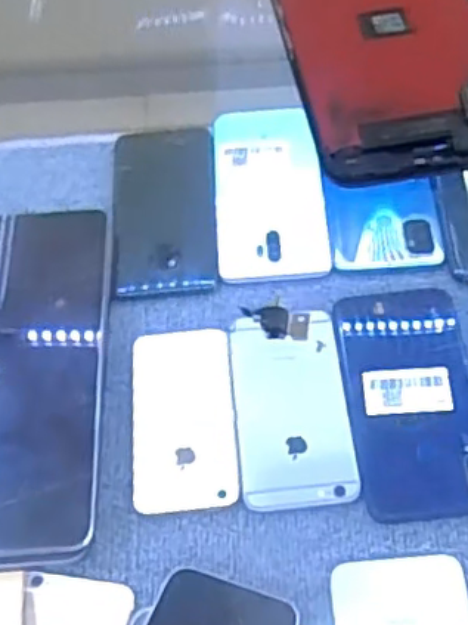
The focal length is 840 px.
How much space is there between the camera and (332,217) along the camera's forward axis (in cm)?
57.7

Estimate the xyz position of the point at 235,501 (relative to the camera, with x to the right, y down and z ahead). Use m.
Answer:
(0.001, 0.105, 0.455)

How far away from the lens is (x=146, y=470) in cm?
46.6

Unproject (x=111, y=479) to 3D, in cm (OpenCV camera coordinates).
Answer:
(-7.0, 9.5, 47.3)

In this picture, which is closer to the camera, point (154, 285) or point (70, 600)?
point (70, 600)

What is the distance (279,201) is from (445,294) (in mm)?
133

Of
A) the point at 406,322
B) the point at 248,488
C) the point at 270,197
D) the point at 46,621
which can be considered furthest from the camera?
the point at 270,197

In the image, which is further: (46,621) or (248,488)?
(248,488)

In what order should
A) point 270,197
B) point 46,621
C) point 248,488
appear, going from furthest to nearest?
point 270,197 → point 248,488 → point 46,621

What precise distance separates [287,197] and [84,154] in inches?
6.26

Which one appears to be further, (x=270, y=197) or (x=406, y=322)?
(x=270, y=197)

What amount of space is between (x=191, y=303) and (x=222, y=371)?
2.44 inches

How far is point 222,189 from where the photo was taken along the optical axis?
0.603m

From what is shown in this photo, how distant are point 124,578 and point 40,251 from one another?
0.519 meters

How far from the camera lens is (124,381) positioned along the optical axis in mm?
517

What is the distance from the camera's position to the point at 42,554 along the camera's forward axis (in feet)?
1.408

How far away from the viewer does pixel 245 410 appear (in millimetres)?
491

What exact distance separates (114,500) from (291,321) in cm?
15.7

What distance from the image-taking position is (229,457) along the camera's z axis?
0.471 metres

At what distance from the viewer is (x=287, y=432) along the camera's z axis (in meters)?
0.477

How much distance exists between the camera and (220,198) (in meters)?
0.599

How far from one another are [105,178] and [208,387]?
203mm

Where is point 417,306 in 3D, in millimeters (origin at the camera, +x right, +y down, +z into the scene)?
(117, -3, 531)
